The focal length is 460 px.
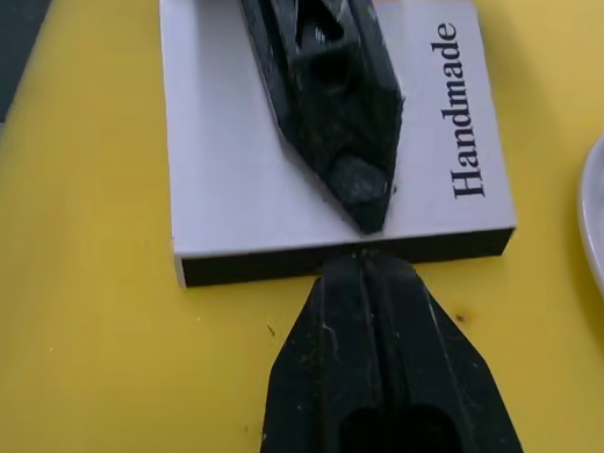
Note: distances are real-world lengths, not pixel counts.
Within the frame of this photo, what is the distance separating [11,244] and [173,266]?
4.1 cm

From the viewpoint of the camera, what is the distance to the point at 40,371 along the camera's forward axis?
0.101 meters

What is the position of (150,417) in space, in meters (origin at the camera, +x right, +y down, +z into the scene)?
(-0.032, 0.041, 0.098)

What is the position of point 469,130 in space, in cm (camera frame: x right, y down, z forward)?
(4.4, -2.5, 11.5)

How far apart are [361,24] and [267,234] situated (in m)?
0.051

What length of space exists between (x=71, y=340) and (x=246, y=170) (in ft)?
0.182

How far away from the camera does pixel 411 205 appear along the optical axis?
0.359ft

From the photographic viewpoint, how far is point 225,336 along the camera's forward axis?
10.7 centimetres

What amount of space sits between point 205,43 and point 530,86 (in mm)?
116

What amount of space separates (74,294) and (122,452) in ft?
0.124

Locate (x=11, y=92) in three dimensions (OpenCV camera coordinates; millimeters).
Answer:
(-103, -48, 163)

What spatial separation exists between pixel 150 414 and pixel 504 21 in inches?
7.28

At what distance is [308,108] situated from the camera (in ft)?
0.327

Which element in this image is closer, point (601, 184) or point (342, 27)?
point (342, 27)

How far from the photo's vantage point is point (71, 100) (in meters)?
0.139

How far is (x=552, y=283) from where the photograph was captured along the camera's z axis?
11.8cm

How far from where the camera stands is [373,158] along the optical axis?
0.337 feet

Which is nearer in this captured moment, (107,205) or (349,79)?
(349,79)

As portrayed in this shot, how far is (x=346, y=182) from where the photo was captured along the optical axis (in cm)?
10.3

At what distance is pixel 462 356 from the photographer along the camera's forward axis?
0.066 m

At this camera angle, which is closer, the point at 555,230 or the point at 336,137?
the point at 336,137
